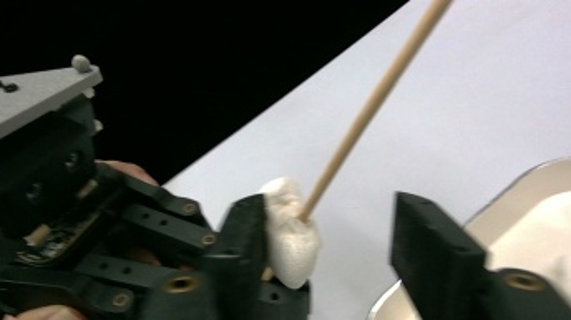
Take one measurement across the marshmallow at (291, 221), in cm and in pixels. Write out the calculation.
Actual size ≈ 3.1 cm
Opposite edges: (287, 178), (299, 285)
Size in pixels = √((299 − 287)² + (285 − 178)²) = 108 px
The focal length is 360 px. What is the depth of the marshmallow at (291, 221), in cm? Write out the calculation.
Distance from the camera = focal length × actual size ÷ size in pixels = 360 × 3.1 ÷ 108 = 10.3 cm
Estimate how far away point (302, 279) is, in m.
0.098
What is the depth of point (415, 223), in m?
0.086
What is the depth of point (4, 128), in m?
0.111
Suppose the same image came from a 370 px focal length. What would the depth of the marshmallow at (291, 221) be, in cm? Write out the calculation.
Distance from the camera = focal length × actual size ÷ size in pixels = 370 × 3.1 ÷ 108 = 10.6 cm
